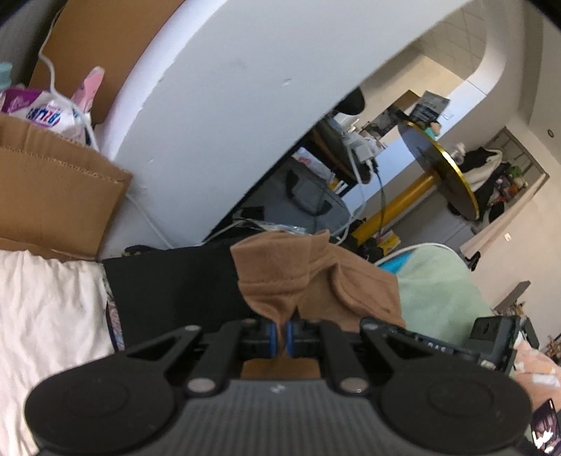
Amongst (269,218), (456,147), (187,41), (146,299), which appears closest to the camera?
(187,41)

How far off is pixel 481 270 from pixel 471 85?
145.3 centimetres

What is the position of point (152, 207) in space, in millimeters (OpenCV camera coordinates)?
(-196, -61, 360)

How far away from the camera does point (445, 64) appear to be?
1.784 metres

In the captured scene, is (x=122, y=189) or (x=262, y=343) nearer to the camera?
(x=262, y=343)

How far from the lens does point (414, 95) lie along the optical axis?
209.2 cm

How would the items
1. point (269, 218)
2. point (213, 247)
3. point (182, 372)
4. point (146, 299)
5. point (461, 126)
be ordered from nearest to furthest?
point (182, 372) < point (146, 299) < point (213, 247) < point (269, 218) < point (461, 126)

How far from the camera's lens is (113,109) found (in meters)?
0.389

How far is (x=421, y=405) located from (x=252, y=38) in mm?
325

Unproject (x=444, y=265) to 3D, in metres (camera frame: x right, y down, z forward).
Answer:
(0.258, 0.028, 0.344)

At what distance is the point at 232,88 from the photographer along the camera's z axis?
0.856 feet

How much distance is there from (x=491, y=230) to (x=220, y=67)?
73.78 inches

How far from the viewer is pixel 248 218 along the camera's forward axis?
65.0 centimetres

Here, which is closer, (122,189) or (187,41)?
(187,41)

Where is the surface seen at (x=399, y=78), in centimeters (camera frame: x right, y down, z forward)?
(133.5, -188.0, 219.7)

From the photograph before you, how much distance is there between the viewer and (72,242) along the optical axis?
307 mm

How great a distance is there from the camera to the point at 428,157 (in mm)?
872

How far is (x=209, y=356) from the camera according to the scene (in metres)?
0.073

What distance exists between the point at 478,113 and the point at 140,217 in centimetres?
215.7

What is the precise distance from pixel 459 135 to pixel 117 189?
2109 mm

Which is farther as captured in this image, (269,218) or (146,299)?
(269,218)

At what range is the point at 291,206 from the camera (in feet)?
2.389

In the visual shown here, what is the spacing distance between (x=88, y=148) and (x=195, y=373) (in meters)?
0.319
